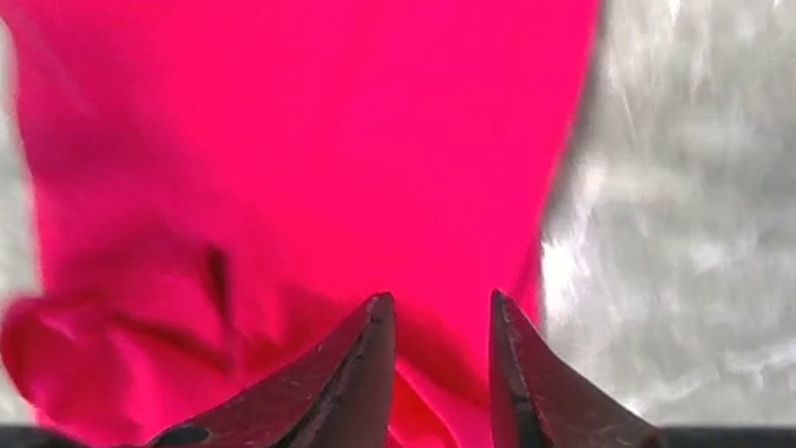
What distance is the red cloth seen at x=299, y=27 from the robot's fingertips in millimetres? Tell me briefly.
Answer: 111 millimetres away.
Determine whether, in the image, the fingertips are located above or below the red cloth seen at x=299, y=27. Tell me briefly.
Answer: The fingertips appear below the red cloth seen at x=299, y=27 in the image.
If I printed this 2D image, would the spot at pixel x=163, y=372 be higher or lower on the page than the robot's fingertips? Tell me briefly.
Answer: In the 2D image, the spot at pixel x=163, y=372 appears lower than the robot's fingertips.
